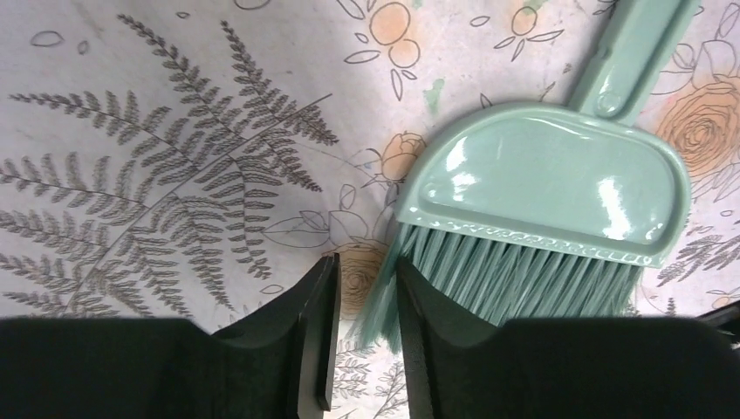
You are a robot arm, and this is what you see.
* **gripper advance to level with the green brush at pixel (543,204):** 1.4 cm
* **approach-axis distance from fingertips to the brush handle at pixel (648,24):** 4.5 cm
